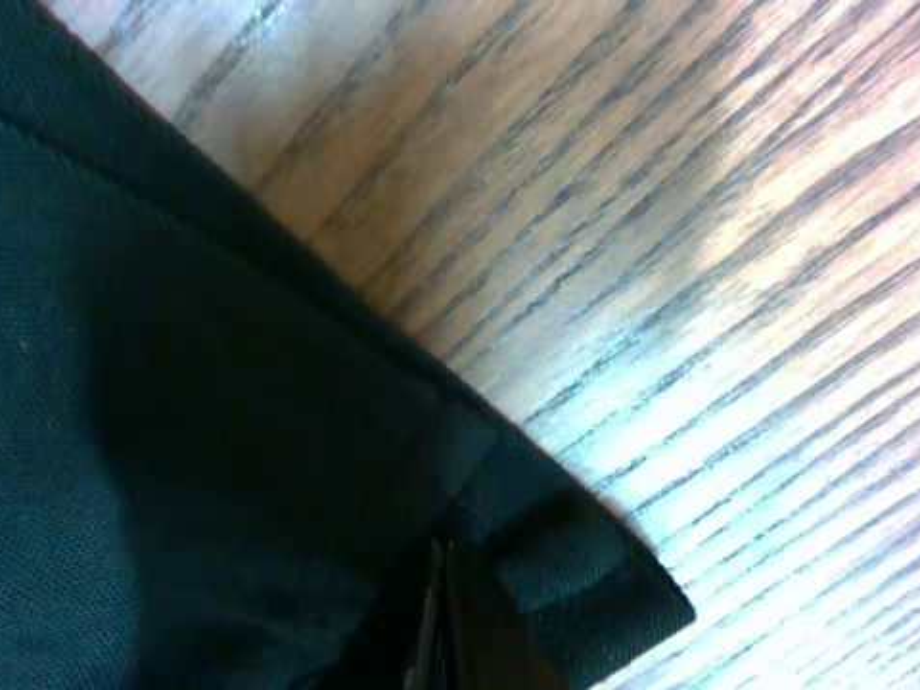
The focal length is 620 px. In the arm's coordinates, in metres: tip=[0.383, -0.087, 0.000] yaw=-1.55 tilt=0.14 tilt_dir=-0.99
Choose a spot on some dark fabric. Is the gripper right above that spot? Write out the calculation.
Dark fabric: pixel (160, 457)
Where the gripper would land: (436, 546)
Offset right in the picture ≈ -0.040 m
Offset up in the picture ≈ 0.019 m
Picture right, in the arm's axes = (cos(yaw), sin(yaw)) = (cos(-1.55), sin(-1.55)) = (0.021, -1.000)
Picture up, in the arm's axes = (-sin(yaw), cos(yaw)) = (1.000, 0.021)
Move = offset right * picture right + offset up * picture up = -0.040 * (0.021, -1.000) + 0.019 * (1.000, 0.021) = (0.018, 0.040) m
New position = tip + move = (0.383, -0.087) + (0.018, 0.040) = (0.401, -0.047) m
Distance to move = sqrt(0.018^2 + 0.040^2) = 0.044 m
Lined up (within 0.02 m)? 0.044 >= 0.02, so no
